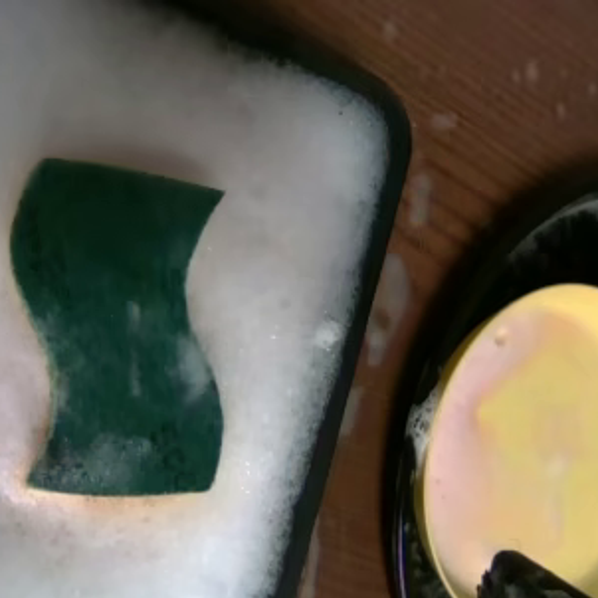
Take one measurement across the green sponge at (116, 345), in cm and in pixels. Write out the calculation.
Actual size ≈ 11.2 cm
Edge pixels: (116, 169), (116, 494)
Apparent size = 494 - 169 = 325 px
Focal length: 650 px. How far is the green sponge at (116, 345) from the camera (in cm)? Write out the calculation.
Depth = focal length · actual size / apparent size = 650 · 11.2 / 325 = 22.4 cm
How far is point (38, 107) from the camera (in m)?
0.220
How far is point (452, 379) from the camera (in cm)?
29.6
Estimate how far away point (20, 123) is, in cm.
21.8
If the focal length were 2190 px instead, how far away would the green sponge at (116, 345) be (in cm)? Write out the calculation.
Depth = focal length · actual size / apparent size = 2190 · 11.2 / 325 = 75.5 cm
